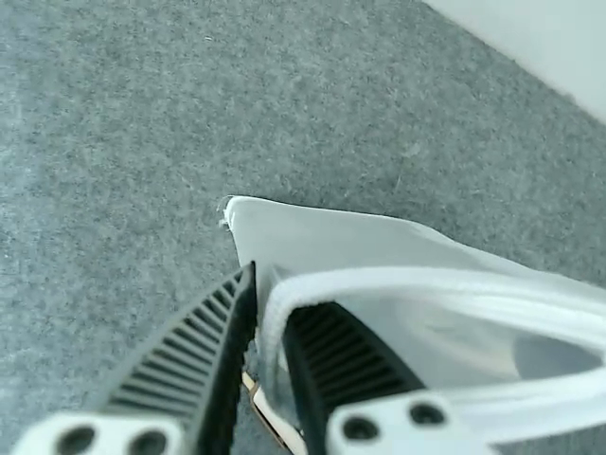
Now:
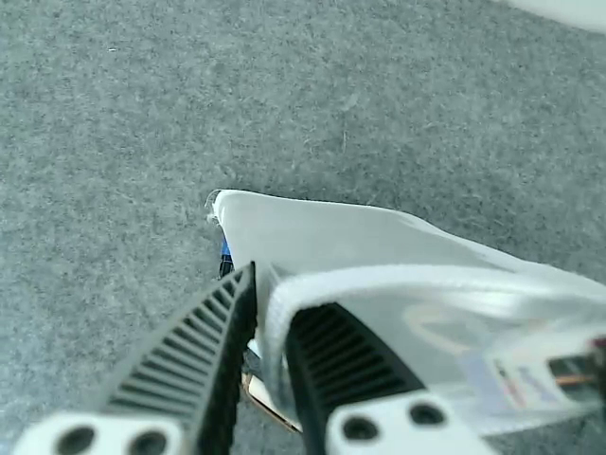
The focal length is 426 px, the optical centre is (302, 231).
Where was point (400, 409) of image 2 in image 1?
on the gripper
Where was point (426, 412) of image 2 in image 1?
on the gripper
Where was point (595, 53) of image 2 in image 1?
out of view
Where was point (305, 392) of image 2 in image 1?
on the gripper
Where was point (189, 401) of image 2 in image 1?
on the gripper
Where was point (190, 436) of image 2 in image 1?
on the gripper
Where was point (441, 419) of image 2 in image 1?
on the gripper
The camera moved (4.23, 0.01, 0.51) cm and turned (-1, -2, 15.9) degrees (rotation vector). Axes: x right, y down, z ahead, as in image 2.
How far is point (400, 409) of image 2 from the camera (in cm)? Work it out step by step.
Same point in image 1: it moves with the camera, so can't triangulate
Depth ~ 7.6 cm
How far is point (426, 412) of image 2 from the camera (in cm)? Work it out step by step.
Same point in image 1: it moves with the camera, so can't triangulate
Depth ~ 7.8 cm
